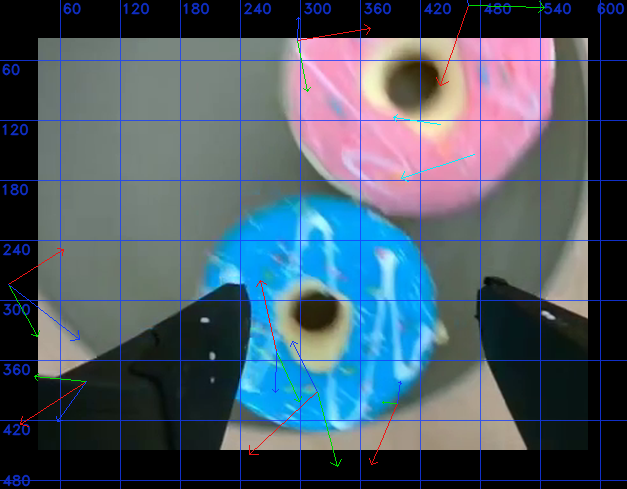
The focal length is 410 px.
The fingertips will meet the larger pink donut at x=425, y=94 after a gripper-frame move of 24 millimetres right, 47 millimetres up and 50 millimetres forward.
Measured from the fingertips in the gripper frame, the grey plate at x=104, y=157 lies 96 millimetres left, 23 millimetres up and 63 millimetres forward.
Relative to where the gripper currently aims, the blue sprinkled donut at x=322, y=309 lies 11 millimetres left and 31 millimetres down.
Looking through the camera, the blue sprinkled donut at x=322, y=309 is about 157 millimetres away.
